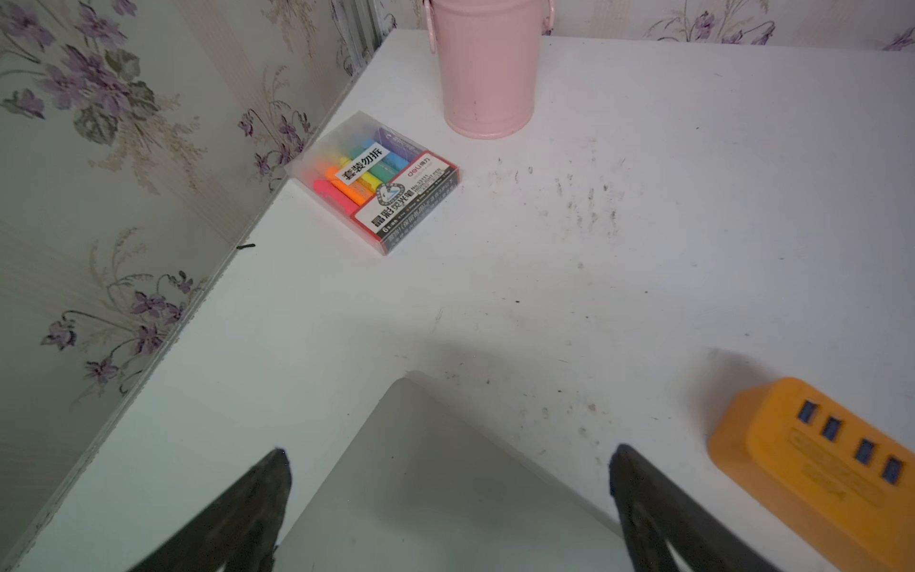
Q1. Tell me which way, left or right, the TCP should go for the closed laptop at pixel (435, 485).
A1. left

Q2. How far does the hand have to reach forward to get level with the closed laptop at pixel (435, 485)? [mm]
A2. 50 millimeters

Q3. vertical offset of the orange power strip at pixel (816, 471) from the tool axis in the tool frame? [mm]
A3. down by 44 millimeters

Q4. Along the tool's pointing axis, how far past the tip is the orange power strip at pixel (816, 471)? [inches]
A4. 1.1 inches

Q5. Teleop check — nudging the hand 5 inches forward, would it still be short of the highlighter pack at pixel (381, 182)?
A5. yes

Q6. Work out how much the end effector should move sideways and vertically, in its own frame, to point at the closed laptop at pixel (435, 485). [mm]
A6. left by 11 millimeters / down by 88 millimeters

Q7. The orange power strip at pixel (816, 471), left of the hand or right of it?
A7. right

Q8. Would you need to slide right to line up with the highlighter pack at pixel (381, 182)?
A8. no

